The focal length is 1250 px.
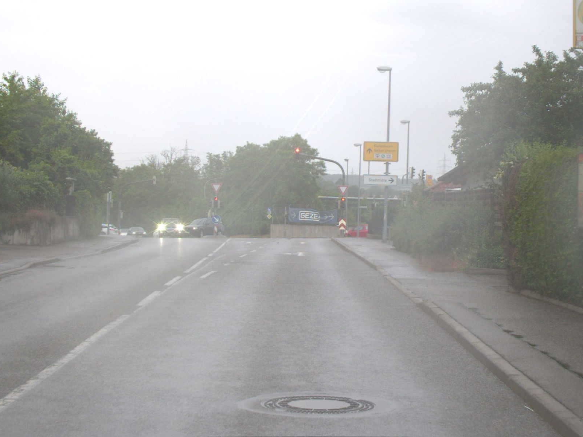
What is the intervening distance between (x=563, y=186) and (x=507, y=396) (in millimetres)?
6777

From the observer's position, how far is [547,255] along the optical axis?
17.2m

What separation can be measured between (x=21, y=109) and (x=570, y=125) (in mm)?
48880

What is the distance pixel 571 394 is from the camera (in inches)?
358

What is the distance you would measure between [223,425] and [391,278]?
16.5 meters

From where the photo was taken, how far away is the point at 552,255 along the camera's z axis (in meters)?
16.9

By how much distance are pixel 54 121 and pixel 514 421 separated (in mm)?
56223

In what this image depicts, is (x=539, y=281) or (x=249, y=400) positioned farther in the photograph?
(x=539, y=281)

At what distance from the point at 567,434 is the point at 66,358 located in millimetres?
5518

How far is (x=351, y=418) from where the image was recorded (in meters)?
8.62

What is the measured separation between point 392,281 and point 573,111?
17.3ft

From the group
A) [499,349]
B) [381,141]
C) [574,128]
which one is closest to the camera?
[499,349]

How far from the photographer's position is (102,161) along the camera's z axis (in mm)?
55359

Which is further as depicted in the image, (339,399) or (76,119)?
(76,119)

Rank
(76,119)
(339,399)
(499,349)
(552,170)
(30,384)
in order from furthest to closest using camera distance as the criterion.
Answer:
(76,119)
(552,170)
(499,349)
(30,384)
(339,399)

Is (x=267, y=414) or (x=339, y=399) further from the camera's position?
(x=339, y=399)

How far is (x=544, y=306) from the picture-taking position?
657 inches

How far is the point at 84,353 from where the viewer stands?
40.2 feet

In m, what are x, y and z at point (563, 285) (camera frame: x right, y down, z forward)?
(3.60, 0.88, 16.49)

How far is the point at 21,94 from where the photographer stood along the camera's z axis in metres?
73.8

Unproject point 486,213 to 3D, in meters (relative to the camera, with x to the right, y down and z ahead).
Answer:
(4.57, -0.12, 29.11)

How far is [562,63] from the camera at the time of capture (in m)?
27.7

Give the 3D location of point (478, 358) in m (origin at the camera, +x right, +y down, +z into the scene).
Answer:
(1.80, 1.34, 12.01)
